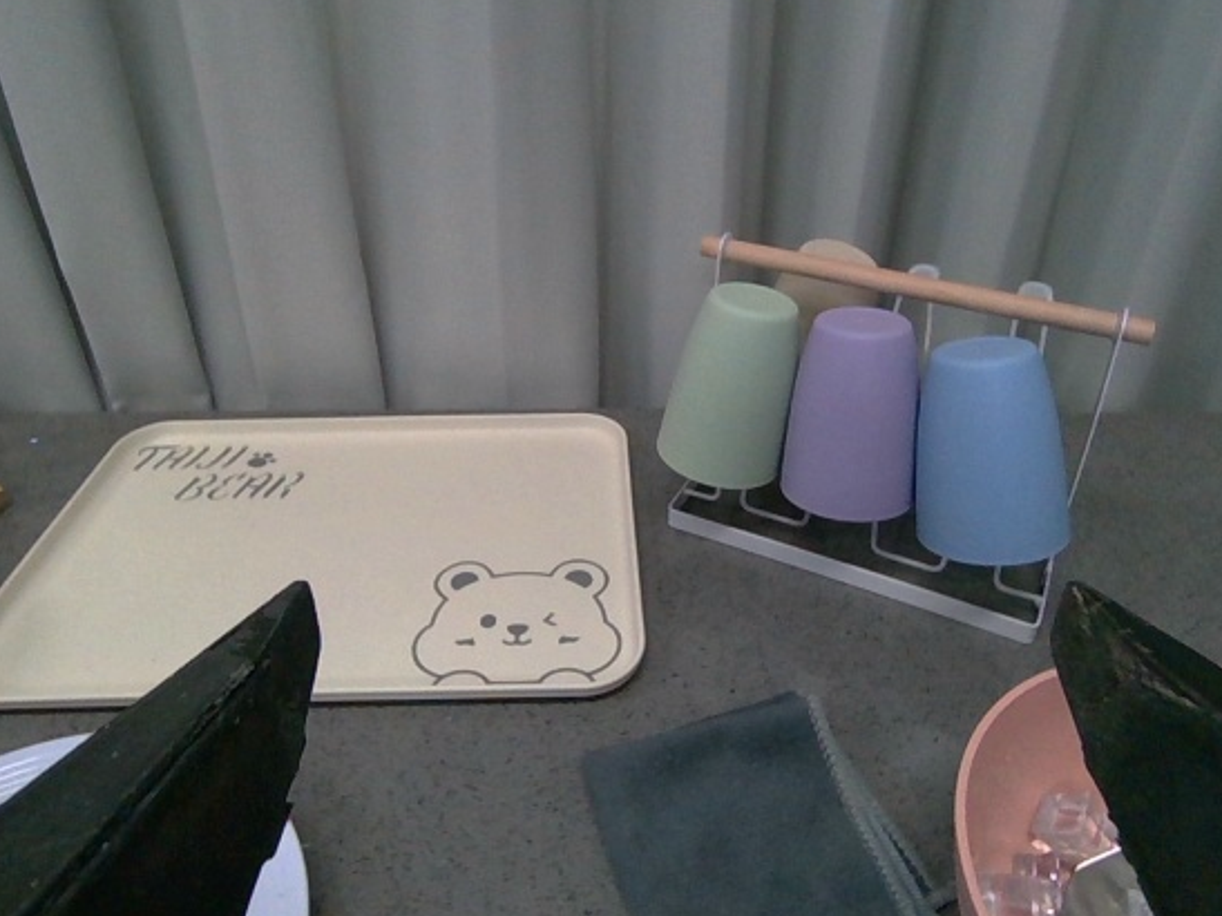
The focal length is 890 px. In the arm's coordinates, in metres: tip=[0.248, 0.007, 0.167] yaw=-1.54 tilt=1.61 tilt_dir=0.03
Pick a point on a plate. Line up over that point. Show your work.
Plate: pixel (278, 892)
Spot straight below the gripper: below the picture
Error right in the picture ≈ -0.138 m
Error up in the picture ≈ 0.136 m
Picture right, in the arm's axes = (cos(yaw), sin(yaw)) = (cos(-1.54), sin(-1.54)) = (0.031, -1.000)
Picture up, in the arm's axes = (-sin(yaw), cos(yaw)) = (1.000, 0.031)
Move = error right × picture right + error up × picture up = -0.138 × (0.031, -1.000) + 0.136 × (1.000, 0.031) = (0.132, 0.142) m
Goal = tip + move = (0.248, 0.007) + (0.132, 0.142) = (0.380, 0.149) m
Length of the move = √(0.132² + 0.142²) = 0.194 m
Already lined up (within 0.02 m)? 0.194 ≥ 0.02, so no
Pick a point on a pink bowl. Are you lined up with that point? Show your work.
Pink bowl: pixel (997, 798)
Spot straight below the gripper: below the picture
Error right in the picture ≈ 0.143 m
Error up in the picture ≈ 0.156 m
Picture right, in the arm's axes = (cos(yaw), sin(yaw)) = (cos(-1.54), sin(-1.54)) = (0.031, -1.000)
Picture up, in the arm's axes = (-sin(yaw), cos(yaw)) = (1.000, 0.031)
Move = error right × picture right + error up × picture up = 0.143 × (0.031, -1.000) + 0.156 × (1.000, 0.031) = (0.160, -0.138) m
Goal = tip + move = (0.248, 0.007) + (0.160, -0.138) = (0.408, -0.131) m
Length of the move = √(0.160² + (-0.138)²) = 0.211 m
Lined up (within 0.02 m)? 0.211 ≥ 0.02, so no
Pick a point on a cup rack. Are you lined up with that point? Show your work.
Cup rack: pixel (963, 289)
Spot straight below the gripper: below the picture
Error right in the picture ≈ 0.193 m
Error up in the picture ≈ 0.387 m
Picture right, in the arm's axes = (cos(yaw), sin(yaw)) = (cos(-1.54), sin(-1.54)) = (0.031, -1.000)
Picture up, in the arm's axes = (-sin(yaw), cos(yaw)) = (1.000, 0.031)
Move = error right × picture right + error up × picture up = 0.193 × (0.031, -1.000) + 0.387 × (1.000, 0.031) = (0.393, -0.181) m
Goal = tip + move = (0.248, 0.007) + (0.393, -0.181) = (0.641, -0.174) m
Length of the move = √(0.393² + (-0.181)²) = 0.433 m
Lined up (within 0.02 m)? 0.433 ≥ 0.02, so no
